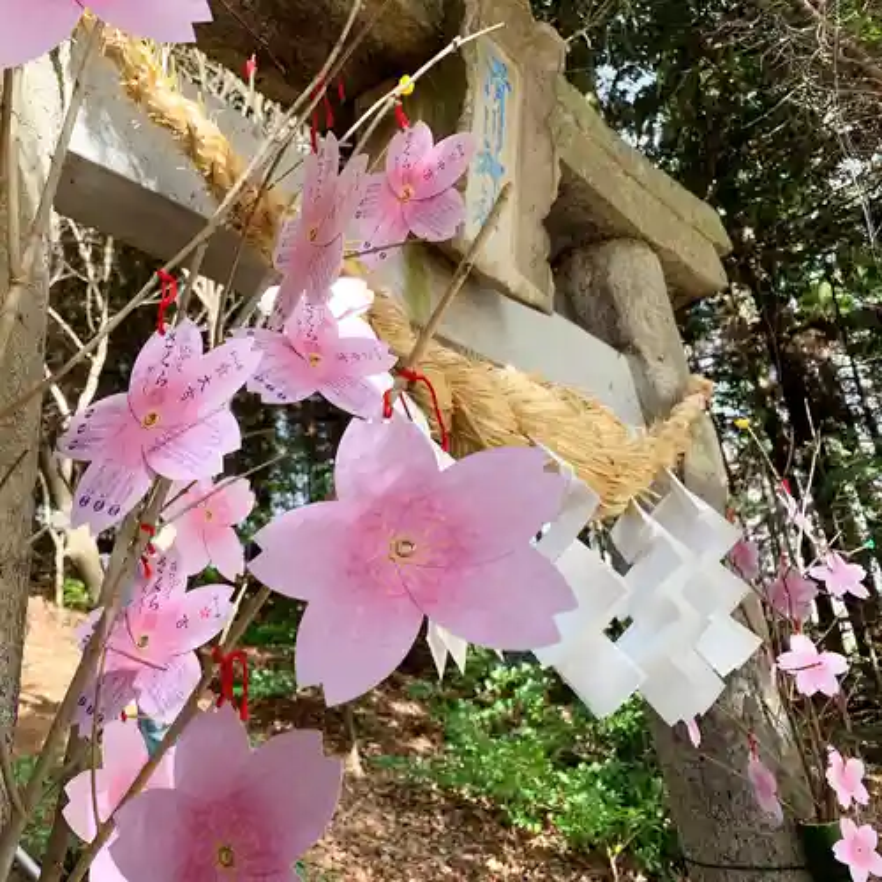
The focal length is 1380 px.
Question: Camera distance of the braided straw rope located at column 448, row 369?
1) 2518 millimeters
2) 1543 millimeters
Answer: 1) 2518 millimeters

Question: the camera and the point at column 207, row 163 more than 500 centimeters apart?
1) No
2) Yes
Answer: 1) No

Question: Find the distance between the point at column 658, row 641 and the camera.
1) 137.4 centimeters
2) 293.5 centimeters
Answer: 2) 293.5 centimeters

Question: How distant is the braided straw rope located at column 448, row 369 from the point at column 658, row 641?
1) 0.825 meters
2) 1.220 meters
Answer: 1) 0.825 meters

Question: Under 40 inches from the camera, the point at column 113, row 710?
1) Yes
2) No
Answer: 2) No

